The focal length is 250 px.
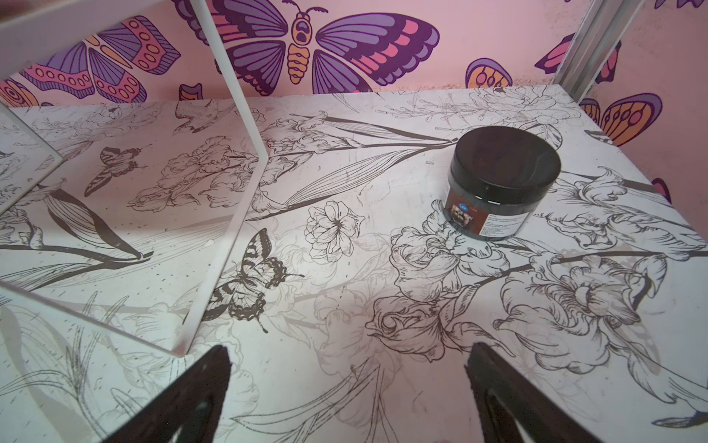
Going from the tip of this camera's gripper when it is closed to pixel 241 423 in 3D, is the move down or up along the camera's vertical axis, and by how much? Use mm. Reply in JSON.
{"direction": "down", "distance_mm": 64}

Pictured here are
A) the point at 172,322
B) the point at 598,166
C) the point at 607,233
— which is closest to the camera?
the point at 172,322

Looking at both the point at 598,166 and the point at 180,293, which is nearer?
the point at 180,293

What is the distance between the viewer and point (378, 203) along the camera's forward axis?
24.8 centimetres

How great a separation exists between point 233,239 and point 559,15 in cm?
48.7

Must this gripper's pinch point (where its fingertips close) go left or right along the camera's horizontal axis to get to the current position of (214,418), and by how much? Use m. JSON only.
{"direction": "left", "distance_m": 0.047}

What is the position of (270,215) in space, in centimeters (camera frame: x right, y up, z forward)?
(-7.6, 0.3, 24.6)

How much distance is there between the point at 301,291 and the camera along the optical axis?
0.197 m

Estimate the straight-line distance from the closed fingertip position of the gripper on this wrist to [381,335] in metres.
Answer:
0.085

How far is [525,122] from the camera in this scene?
315mm

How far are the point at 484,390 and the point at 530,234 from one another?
0.580 ft

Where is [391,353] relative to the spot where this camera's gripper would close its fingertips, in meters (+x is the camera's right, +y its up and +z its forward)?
(0.028, -0.034, 0.071)

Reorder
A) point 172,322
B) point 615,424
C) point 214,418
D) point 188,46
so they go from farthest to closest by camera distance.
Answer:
point 188,46
point 172,322
point 615,424
point 214,418

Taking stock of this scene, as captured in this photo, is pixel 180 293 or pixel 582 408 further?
pixel 180 293

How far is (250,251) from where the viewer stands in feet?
0.728

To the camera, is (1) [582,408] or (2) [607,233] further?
(2) [607,233]

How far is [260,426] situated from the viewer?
0.147 m

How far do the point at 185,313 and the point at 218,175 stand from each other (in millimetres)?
152

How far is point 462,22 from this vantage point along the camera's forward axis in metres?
0.344

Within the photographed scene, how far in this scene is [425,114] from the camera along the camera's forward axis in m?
0.339

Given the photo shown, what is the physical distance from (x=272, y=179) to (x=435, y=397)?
23.4 centimetres

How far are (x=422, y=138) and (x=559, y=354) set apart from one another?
233 mm

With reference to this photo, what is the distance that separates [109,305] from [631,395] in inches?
14.31

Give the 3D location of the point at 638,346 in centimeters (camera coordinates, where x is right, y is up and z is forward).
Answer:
(18.7, -7.7, 16.0)

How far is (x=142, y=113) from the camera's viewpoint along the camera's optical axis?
1.291ft

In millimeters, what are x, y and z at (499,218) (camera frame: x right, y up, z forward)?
(115, 0, 189)

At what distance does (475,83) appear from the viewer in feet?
1.288
